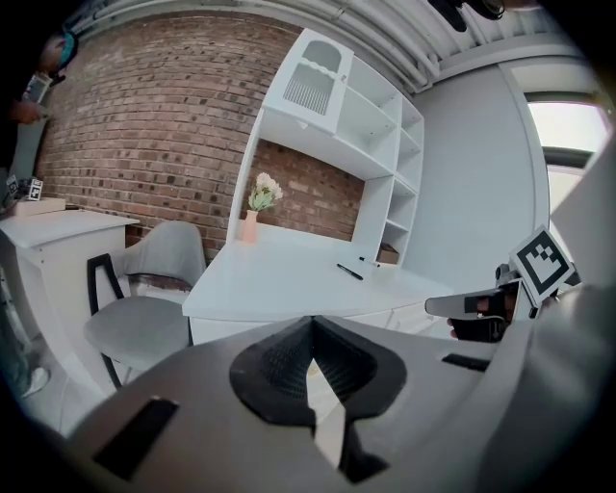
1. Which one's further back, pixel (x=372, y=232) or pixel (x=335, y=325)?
Farther: pixel (x=372, y=232)
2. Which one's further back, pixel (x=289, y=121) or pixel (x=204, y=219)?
Farther: pixel (x=204, y=219)
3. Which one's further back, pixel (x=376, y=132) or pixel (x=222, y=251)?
Farther: pixel (x=376, y=132)
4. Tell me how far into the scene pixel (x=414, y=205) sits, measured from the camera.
Pixel (x=414, y=205) sits about 81.9 centimetres away.
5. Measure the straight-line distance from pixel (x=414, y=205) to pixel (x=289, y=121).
Close to 87.4 centimetres.
